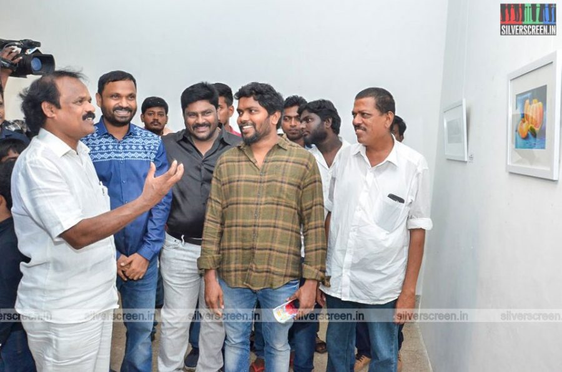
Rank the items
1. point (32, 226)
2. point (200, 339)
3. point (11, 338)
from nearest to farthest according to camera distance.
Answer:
point (32, 226) → point (11, 338) → point (200, 339)

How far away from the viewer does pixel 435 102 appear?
3.38 m

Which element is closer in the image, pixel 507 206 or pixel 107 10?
pixel 507 206

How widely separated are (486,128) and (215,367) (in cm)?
175

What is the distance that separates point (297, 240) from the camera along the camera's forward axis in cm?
184

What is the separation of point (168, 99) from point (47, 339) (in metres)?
2.68

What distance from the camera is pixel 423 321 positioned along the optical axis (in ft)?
9.86

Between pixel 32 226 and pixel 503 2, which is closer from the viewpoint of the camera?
pixel 32 226

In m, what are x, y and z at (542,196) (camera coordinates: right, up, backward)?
(0.80, -0.03, -1.30)

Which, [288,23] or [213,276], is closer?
[213,276]

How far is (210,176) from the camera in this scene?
6.86 ft

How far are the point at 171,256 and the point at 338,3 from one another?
2.50 metres

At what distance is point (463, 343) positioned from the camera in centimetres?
198

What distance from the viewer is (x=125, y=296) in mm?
2072

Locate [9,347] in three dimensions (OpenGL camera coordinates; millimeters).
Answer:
(-1134, -675, -1771)

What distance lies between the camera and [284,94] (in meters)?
3.62

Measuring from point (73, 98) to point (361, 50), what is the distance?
2548 millimetres

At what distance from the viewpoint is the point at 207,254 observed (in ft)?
5.99

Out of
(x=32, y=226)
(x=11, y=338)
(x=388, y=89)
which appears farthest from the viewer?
(x=388, y=89)

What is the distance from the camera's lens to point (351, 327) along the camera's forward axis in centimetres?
200

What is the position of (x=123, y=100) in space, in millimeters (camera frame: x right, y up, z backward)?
(-745, 404, -2010)

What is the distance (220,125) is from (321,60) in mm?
1294

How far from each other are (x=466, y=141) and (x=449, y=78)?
3.03 feet
